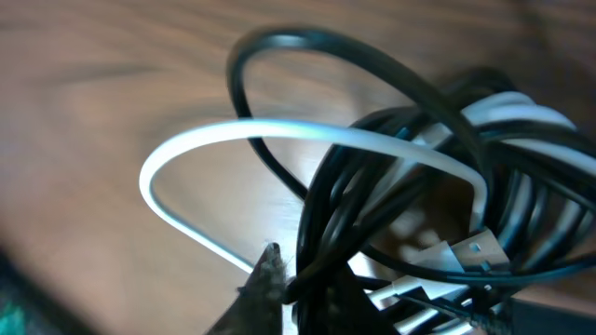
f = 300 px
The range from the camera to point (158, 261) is 0.179 m.
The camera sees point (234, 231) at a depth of 0.148 m.
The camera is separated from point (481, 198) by 0.089 m.
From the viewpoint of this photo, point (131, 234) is 0.187 m away.
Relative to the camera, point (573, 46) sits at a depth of 0.082 m.
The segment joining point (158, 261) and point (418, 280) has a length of 0.149 m.
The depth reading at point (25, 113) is 0.218 m.
